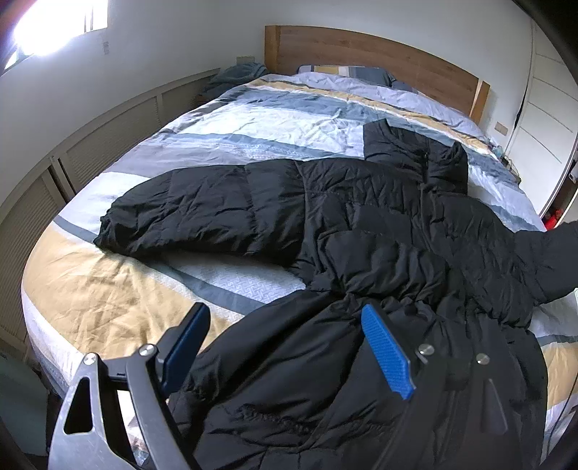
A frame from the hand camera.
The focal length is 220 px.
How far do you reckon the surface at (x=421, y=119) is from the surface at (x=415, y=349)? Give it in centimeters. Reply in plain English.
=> Going straight from the surface at (x=421, y=119) to the surface at (x=415, y=349) covers 138 cm.
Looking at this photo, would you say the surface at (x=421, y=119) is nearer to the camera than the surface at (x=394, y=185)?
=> no
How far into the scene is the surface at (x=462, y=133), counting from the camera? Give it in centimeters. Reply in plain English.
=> The camera sees the surface at (x=462, y=133) at a depth of 98 cm.
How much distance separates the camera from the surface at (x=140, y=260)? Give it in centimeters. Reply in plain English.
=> The surface at (x=140, y=260) is at a depth of 28 cm.
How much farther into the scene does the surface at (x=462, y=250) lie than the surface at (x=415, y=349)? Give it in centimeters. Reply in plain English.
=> The depth of the surface at (x=462, y=250) exceeds that of the surface at (x=415, y=349) by 24 cm.
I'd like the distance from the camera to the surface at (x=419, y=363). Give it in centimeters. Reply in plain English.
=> The depth of the surface at (x=419, y=363) is 6 cm.
